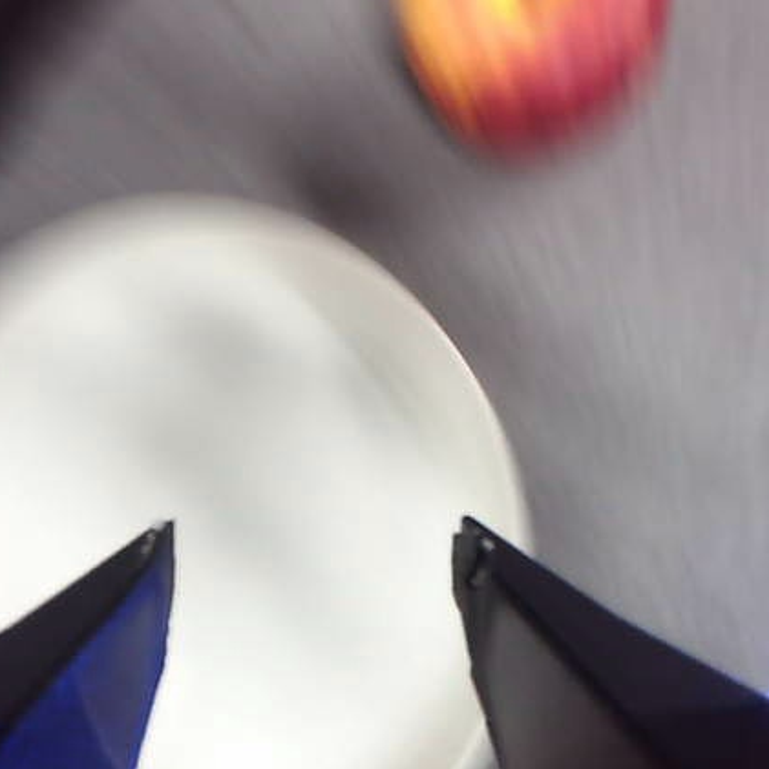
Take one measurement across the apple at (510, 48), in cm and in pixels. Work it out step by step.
Actual size ≈ 6.4 cm
Endpoints: (404, 48), (658, 48)
Apparent size = 658 - 404 = 254 px
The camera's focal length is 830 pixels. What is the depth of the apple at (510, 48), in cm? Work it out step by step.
Distance from the camera = focal length × actual size / apparent size = 830 × 6.4 / 254 = 20.9 cm
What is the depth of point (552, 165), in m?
0.271
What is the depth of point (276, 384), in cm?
27.4
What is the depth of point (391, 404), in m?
0.263
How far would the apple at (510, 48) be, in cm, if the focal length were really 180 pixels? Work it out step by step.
Distance from the camera = focal length × actual size / apparent size = 180 × 6.4 / 254 = 4.5 cm
